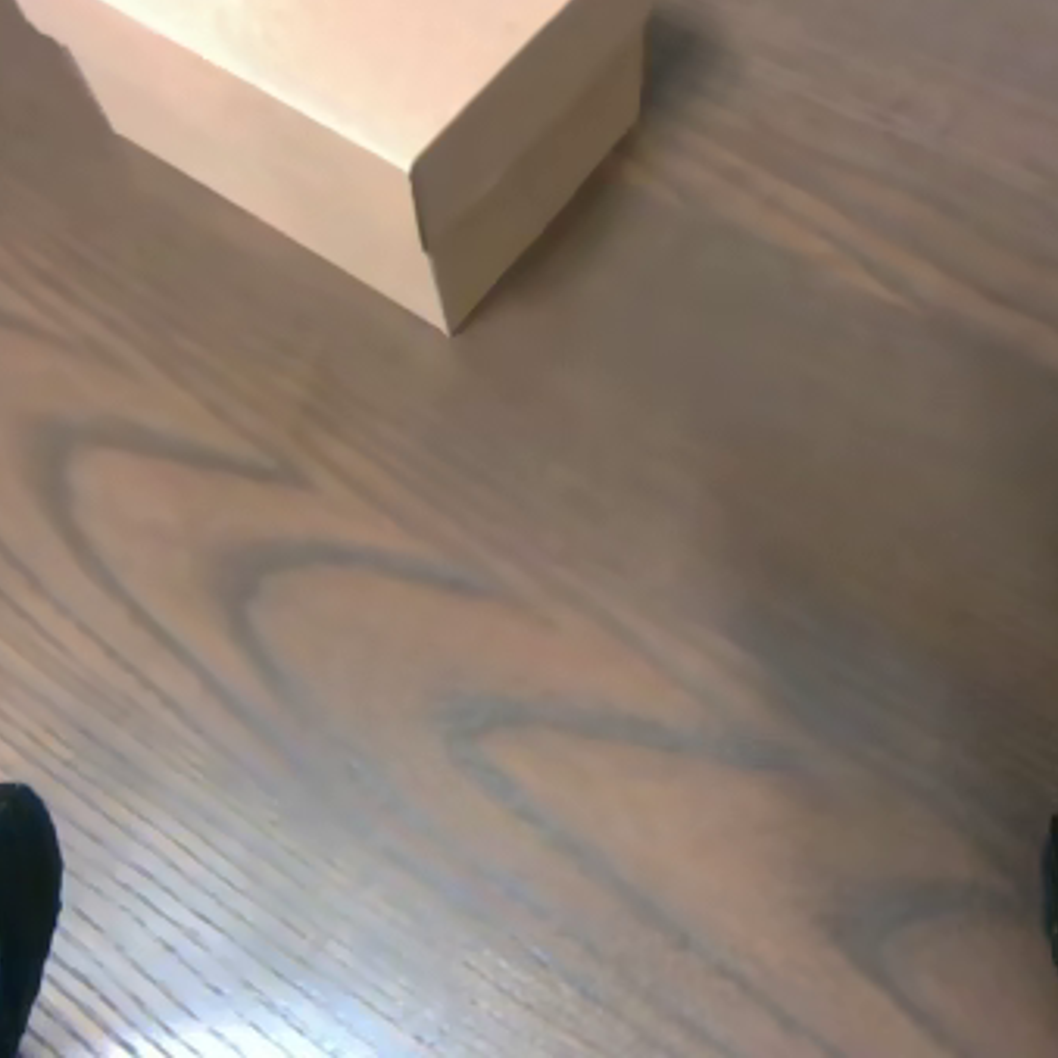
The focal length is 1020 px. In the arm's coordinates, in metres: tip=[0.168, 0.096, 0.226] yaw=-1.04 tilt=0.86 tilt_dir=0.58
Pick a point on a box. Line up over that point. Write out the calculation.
Box: at (382, 79)
Where the gripper would land: (584, 927)
Gap right in the picture ≈ -0.060 m
Gap up in the picture ≈ 0.239 m
Picture right, in the arm's axes = (cos(yaw), sin(yaw)) = (cos(-1.04), sin(-1.04)) = (0.506, -0.862)
Picture up, in the arm's axes = (-sin(yaw), cos(yaw)) = (0.862, 0.506)
Move = gap right · picture right + gap up · picture up = -0.060 · (0.506, -0.862) + 0.239 · (0.862, 0.506) = (0.176, 0.173) m
New position = tip + move = (0.168, 0.096) + (0.176, 0.173) = (0.344, 0.269) m
Length of the move = √(0.176² + 0.173²) = 0.247 m
Lined up already (within 0.02 m)? 0.247 ≥ 0.02, so no
